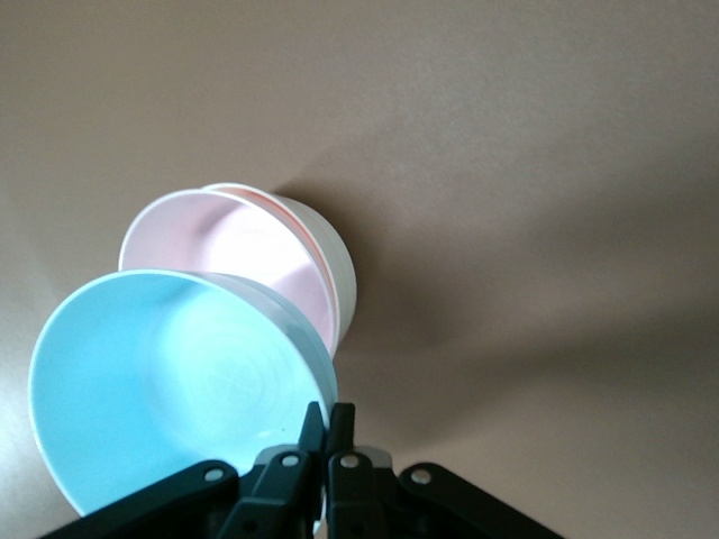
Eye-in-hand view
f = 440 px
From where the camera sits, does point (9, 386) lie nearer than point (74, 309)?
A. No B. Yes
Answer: A.
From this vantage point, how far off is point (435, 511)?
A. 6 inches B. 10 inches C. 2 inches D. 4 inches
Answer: D.
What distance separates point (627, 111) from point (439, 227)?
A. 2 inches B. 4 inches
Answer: B.
